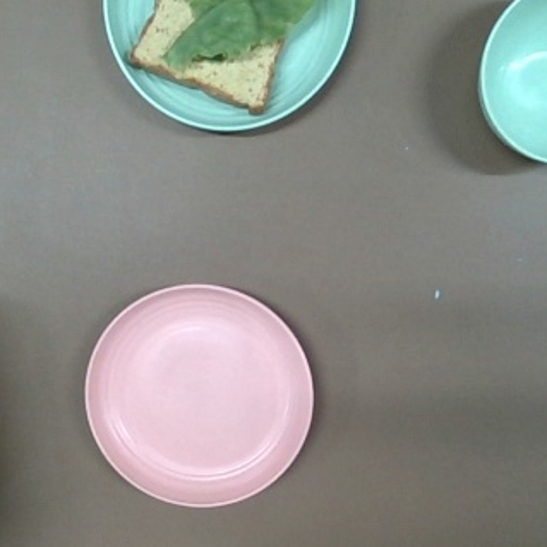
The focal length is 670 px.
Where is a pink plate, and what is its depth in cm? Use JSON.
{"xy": [199, 378], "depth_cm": 59.5}
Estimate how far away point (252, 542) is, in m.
0.619
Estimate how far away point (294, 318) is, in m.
0.583
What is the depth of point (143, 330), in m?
0.589
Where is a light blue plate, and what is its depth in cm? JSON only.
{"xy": [312, 52], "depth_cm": 53.0}
